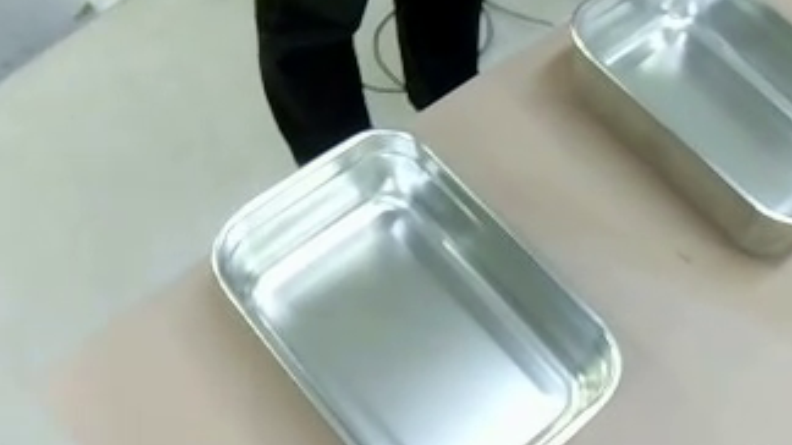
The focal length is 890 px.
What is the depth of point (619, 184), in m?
0.506
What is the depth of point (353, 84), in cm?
128.3
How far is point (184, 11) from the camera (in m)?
1.748
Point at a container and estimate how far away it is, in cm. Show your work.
Location: (455, 365)
Edges: (313, 400), (512, 238)
Size in pixels = √((512 − 313)² + (400 − 238)²) = 257 px
True size ≈ 13.0 cm
Distance from the camera = focal length × true size ÷ size in pixels = 890 × 13.0 ÷ 257 = 45.0 cm
